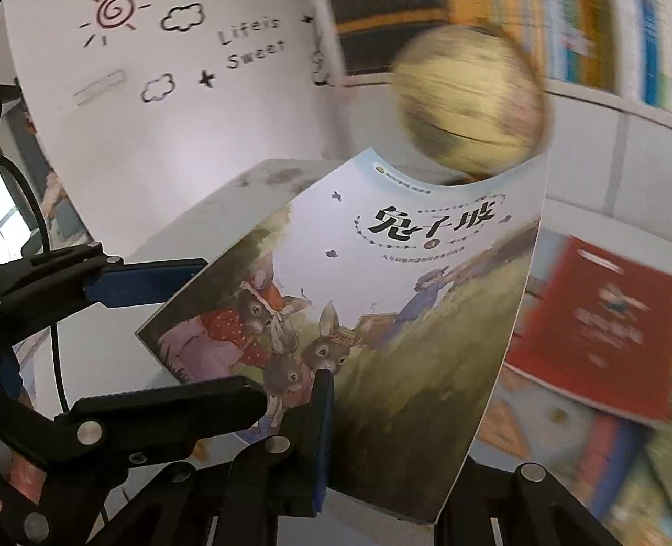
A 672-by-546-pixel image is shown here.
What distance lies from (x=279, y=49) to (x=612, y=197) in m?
1.827

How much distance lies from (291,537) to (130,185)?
4.922ft

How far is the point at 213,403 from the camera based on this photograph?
0.076 meters

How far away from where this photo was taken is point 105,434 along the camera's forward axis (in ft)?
0.181

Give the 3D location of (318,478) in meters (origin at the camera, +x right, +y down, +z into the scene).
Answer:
(-0.005, 0.048, 0.065)

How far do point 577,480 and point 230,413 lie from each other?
24.2cm

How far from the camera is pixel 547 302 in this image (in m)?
0.275

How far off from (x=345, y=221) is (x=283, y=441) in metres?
0.127

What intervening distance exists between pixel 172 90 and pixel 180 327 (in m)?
1.563

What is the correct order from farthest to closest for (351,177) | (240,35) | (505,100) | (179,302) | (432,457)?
(240,35), (505,100), (351,177), (179,302), (432,457)

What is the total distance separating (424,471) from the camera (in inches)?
2.60

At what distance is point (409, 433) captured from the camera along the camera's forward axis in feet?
0.258

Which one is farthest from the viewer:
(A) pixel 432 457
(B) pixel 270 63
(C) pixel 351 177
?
(B) pixel 270 63

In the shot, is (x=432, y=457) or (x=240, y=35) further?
(x=240, y=35)

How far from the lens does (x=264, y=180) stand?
0.705m

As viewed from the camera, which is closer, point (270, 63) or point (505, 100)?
point (505, 100)

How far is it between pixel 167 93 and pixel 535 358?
1.635m

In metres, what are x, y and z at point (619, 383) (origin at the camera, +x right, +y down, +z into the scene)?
(0.233, 0.085, 0.175)

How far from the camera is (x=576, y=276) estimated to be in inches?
11.27

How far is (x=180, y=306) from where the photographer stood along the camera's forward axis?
0.131m

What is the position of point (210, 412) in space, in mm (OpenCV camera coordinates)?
(-34, 37, 76)

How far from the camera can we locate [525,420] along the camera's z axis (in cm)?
20.1

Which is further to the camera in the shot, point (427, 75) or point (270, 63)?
point (270, 63)
